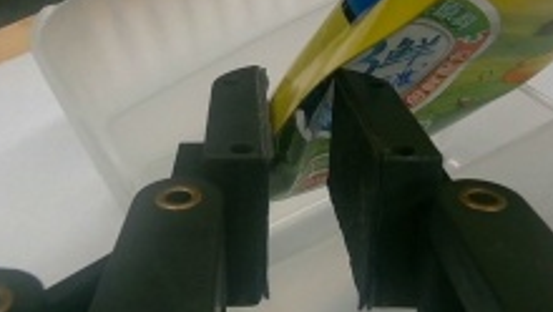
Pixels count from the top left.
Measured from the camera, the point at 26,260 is 23.6 cm away.
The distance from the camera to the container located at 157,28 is 22.7 cm.
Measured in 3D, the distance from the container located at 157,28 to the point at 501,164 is 16.2 cm.
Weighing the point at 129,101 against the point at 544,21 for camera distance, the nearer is the point at 544,21.
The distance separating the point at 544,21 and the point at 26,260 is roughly 22.0 cm.
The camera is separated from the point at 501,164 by 24.6 cm.
